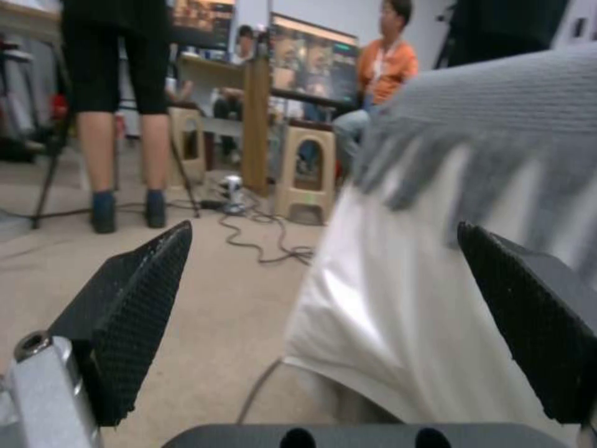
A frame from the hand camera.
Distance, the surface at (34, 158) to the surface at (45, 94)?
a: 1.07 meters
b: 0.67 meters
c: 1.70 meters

b

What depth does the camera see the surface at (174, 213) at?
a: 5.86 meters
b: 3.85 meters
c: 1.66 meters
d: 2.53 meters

c

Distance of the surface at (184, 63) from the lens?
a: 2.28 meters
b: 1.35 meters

a

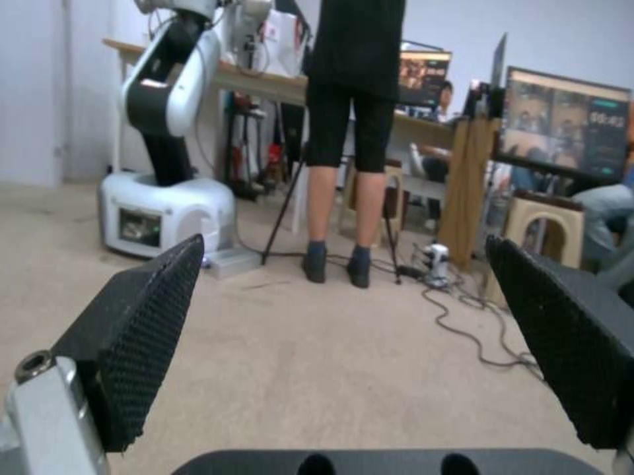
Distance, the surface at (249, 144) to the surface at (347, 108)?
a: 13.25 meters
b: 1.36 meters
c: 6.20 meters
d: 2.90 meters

b

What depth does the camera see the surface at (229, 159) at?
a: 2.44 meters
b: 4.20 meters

a

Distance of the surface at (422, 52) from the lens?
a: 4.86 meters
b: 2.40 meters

b

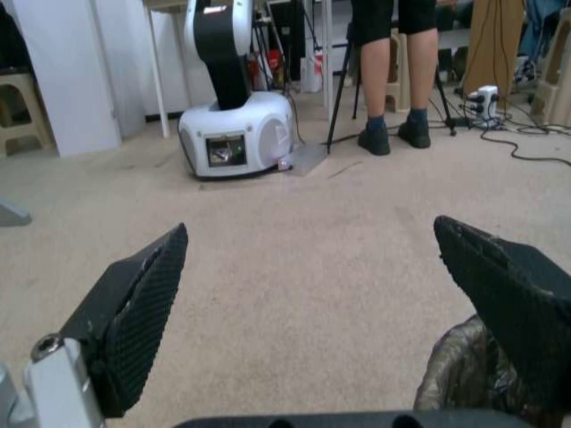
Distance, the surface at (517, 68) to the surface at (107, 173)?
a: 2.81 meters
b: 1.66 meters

a

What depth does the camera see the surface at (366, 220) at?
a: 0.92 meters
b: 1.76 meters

a

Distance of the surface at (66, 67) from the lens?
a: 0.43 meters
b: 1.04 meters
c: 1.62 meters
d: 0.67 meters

c

